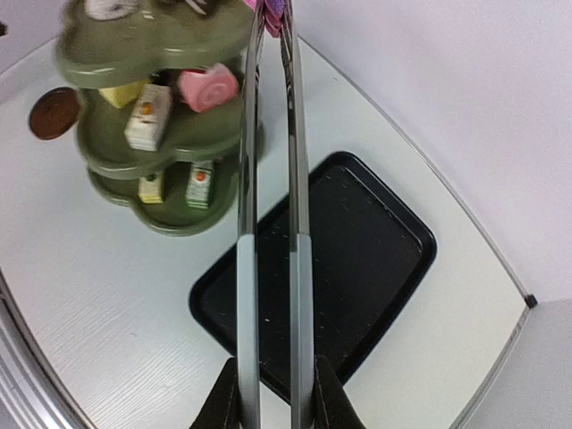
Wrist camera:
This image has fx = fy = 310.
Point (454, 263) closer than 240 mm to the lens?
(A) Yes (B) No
B

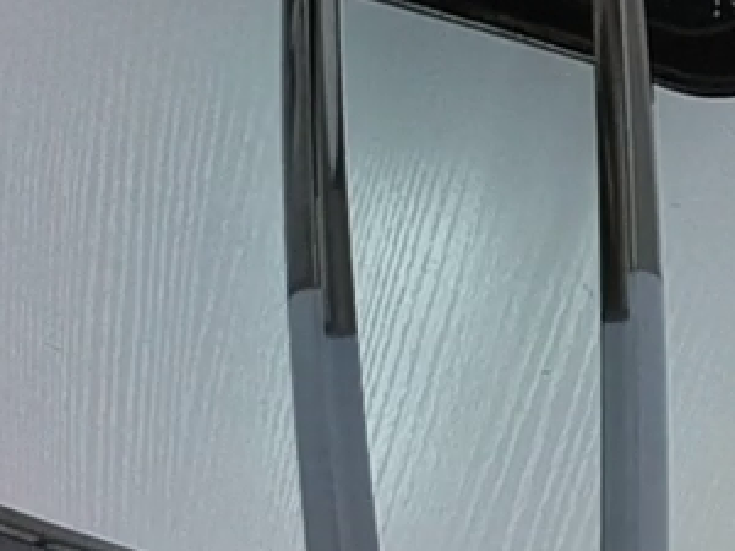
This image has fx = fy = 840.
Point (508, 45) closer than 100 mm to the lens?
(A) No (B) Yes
A

